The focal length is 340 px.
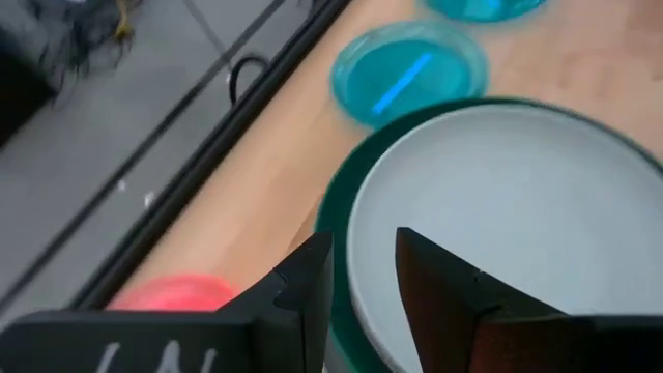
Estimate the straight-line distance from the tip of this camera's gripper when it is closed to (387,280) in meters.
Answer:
0.121

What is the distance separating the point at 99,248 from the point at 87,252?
5.6 centimetres

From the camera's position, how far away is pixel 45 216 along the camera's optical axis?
1.525 meters

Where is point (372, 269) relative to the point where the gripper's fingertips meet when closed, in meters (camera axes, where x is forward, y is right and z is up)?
(0.110, 0.015, -0.033)

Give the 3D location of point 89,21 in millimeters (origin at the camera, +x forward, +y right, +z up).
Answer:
(2174, -1603, 1104)

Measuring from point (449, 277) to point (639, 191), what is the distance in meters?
0.210

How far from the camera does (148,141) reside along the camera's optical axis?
5.374 feet

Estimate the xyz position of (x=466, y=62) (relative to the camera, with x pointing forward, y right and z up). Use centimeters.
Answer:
(34.6, 13.7, 13.2)

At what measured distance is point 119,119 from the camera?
1750 millimetres

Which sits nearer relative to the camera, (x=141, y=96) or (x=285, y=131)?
(x=285, y=131)

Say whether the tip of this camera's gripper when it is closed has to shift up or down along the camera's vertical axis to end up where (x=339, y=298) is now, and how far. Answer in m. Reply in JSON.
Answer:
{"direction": "down", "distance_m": 0.053}

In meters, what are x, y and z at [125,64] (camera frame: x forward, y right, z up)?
(1.978, -1.241, 0.744)

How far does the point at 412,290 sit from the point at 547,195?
0.193 metres

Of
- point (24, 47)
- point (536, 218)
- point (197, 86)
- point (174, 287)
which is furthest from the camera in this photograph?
point (24, 47)

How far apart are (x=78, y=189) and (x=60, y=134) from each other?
442 mm

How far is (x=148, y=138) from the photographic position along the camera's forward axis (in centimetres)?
165.0

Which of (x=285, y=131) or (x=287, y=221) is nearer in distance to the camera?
(x=287, y=221)

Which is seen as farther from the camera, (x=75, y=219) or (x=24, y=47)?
(x=24, y=47)

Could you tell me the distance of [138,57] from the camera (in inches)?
78.48

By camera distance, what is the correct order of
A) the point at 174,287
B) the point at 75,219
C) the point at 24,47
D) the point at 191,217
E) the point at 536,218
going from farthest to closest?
the point at 24,47 > the point at 75,219 > the point at 191,217 > the point at 174,287 > the point at 536,218

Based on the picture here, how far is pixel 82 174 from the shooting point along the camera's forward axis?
1.605 m

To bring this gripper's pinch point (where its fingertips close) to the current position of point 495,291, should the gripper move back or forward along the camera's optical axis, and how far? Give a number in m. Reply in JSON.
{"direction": "back", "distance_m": 0.045}

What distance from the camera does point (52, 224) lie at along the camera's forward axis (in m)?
1.495

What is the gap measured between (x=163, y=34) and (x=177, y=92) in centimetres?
57.6

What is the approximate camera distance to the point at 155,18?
2.176 meters

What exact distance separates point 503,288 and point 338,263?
0.564ft

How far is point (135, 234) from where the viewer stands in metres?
0.304
